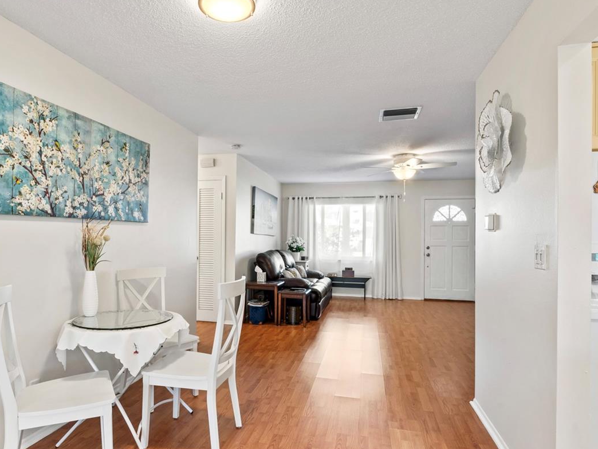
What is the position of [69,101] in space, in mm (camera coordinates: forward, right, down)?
(2519, -1522, -808)

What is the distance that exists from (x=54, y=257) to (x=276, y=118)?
7.83ft

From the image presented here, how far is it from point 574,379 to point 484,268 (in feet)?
3.66

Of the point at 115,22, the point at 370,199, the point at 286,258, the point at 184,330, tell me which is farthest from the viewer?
the point at 370,199

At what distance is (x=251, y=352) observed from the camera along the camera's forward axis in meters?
4.22

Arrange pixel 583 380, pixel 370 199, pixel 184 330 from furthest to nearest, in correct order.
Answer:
pixel 370 199
pixel 184 330
pixel 583 380

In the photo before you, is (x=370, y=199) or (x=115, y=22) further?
(x=370, y=199)

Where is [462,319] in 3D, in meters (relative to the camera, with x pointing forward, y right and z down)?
(6.27, 2.48, 1.47)

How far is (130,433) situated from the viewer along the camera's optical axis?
2380mm

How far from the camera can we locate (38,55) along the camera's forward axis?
2285mm

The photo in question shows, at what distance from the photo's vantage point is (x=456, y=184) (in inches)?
315

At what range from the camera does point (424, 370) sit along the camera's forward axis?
12.5 feet

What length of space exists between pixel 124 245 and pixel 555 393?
2877 millimetres

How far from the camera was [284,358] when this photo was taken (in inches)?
161

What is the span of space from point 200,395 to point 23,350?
139cm

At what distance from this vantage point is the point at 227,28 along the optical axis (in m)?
2.22

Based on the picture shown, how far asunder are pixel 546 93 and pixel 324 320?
467 centimetres

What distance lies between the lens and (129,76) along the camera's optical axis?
286 centimetres

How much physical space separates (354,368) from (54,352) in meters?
2.59

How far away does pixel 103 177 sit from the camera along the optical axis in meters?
2.81

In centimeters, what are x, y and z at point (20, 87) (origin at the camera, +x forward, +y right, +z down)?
(215, -159, -78)

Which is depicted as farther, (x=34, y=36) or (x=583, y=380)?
(x=34, y=36)

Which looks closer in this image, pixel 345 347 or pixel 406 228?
pixel 345 347
